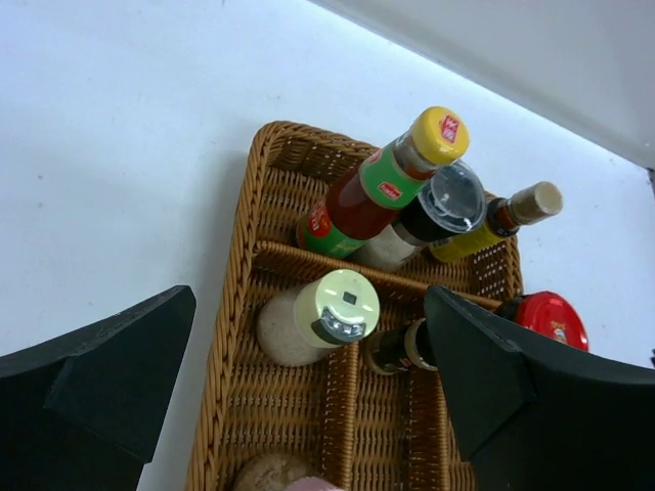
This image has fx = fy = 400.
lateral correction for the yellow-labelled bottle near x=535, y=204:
right
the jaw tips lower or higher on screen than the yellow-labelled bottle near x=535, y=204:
lower
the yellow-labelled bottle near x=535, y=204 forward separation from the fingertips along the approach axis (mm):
137
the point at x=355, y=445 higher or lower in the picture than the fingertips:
lower
